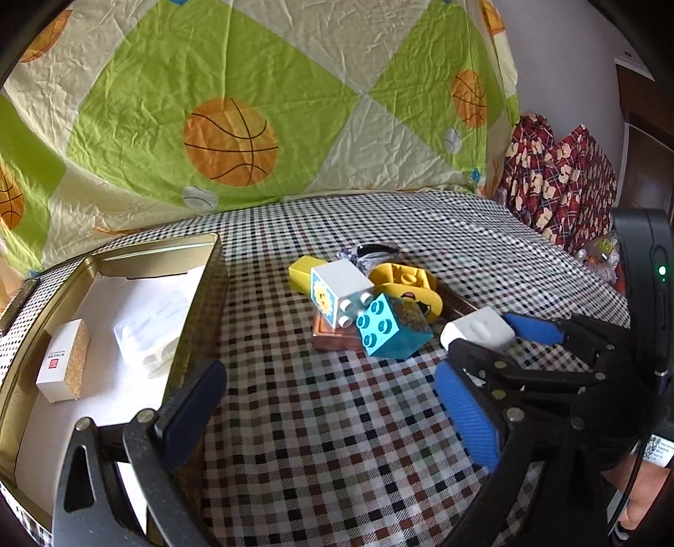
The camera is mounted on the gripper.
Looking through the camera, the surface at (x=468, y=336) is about 149mm away.
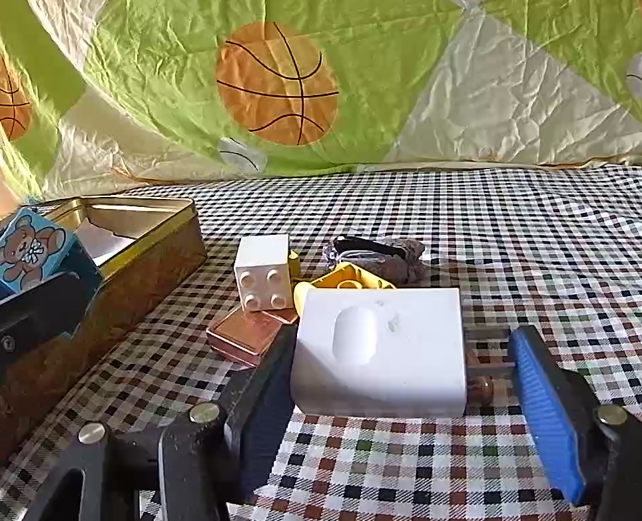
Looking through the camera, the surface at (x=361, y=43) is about 424mm away.
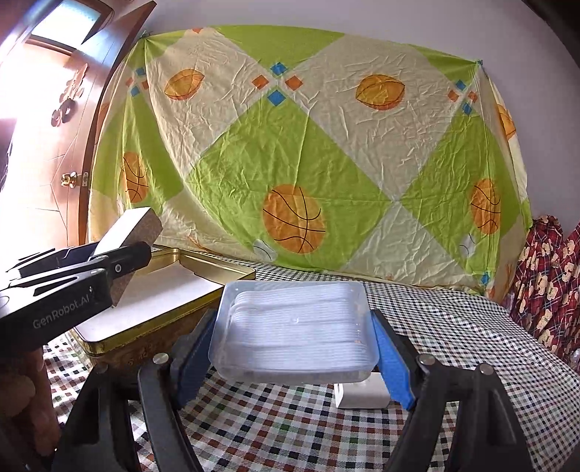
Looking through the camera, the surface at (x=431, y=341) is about 263mm away.
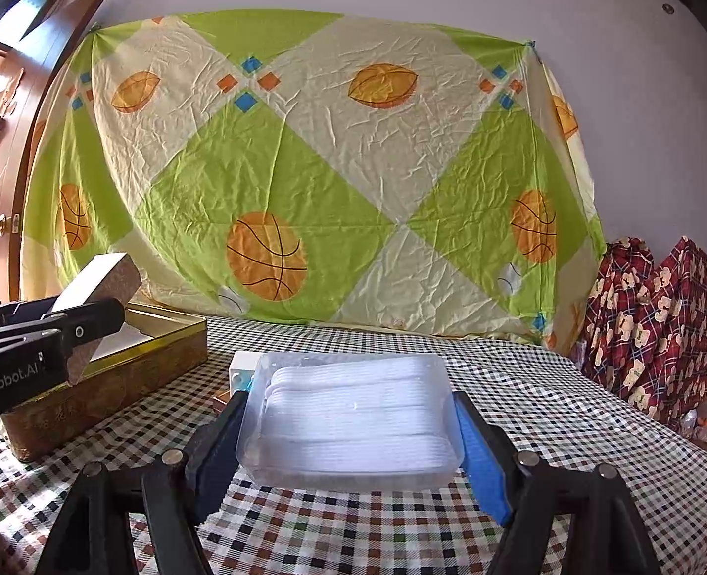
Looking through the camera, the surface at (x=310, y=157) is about 519mm away.
